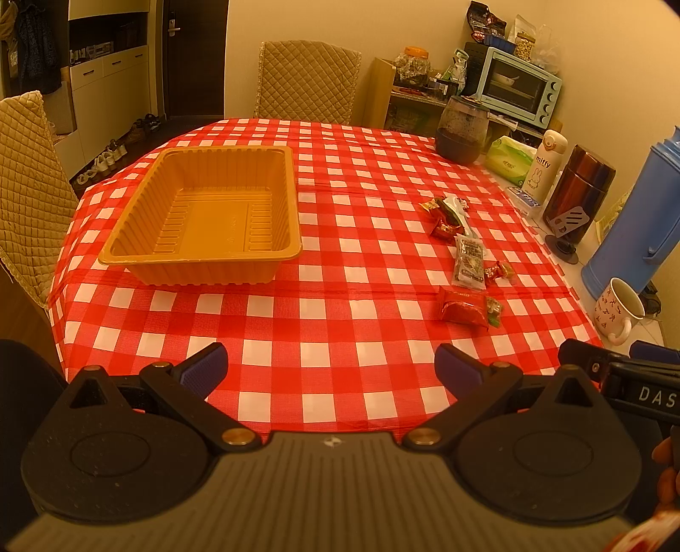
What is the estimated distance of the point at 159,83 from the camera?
8.231 feet

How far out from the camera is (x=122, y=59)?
1.827 m

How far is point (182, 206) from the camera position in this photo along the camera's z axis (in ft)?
1.455

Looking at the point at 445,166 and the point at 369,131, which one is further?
the point at 369,131

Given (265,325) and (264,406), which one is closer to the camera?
(264,406)

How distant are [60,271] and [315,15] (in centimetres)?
148.5

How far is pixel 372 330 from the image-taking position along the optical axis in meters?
0.328

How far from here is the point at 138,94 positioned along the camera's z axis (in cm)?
230.9

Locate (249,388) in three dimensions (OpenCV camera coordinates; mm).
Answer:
(-73, 108, 262)

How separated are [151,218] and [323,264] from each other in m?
0.239

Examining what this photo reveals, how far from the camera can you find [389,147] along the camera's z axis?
716 millimetres

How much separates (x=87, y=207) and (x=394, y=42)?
58.47 inches

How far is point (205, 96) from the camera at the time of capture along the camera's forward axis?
9.016 feet

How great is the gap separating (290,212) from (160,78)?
10.951ft

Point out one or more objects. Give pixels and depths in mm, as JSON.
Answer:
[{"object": "empty tray", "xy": [203, 212], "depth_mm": 440}]

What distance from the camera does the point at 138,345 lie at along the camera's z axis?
0.885ft

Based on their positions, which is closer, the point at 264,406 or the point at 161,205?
the point at 264,406

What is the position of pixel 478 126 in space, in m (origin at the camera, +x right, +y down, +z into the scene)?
(0.360, -0.346, 0.658)
